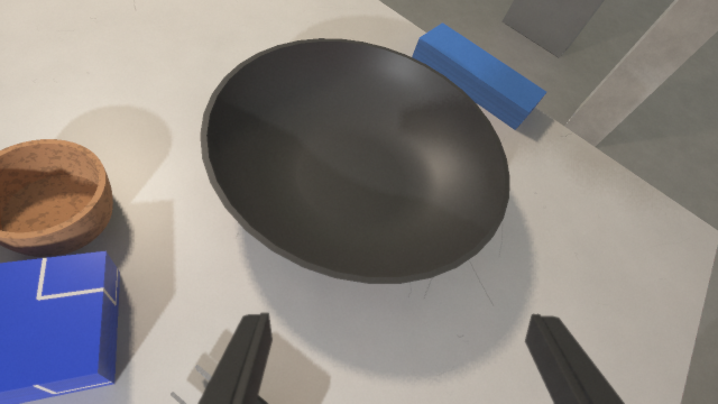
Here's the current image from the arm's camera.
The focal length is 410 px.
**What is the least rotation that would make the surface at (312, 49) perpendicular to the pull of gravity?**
approx. 66 deg

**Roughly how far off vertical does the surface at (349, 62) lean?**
approx. 34 deg

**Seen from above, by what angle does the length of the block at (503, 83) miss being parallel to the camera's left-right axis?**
approx. 40 deg

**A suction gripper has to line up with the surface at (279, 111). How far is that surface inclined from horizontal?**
approx. 37 deg

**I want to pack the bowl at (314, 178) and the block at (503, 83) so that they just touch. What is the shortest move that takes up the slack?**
approx. 0.055m

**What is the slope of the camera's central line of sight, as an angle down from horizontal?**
approx. 54 deg

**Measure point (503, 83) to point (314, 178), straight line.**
approx. 0.171m

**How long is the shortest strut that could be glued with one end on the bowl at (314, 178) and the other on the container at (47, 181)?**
approx. 0.046m

